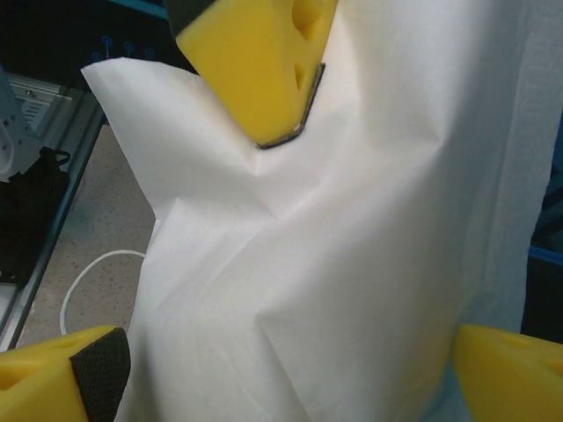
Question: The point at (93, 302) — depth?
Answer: About 18.9 inches.

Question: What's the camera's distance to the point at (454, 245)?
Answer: About 3.3 inches.

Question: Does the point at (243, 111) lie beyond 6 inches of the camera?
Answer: No.

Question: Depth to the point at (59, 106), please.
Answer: About 25.5 inches.

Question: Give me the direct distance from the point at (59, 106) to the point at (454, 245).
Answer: About 30.0 inches.

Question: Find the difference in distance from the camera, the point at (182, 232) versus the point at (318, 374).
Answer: About 1.1 inches.

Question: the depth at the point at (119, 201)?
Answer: About 22.9 inches.

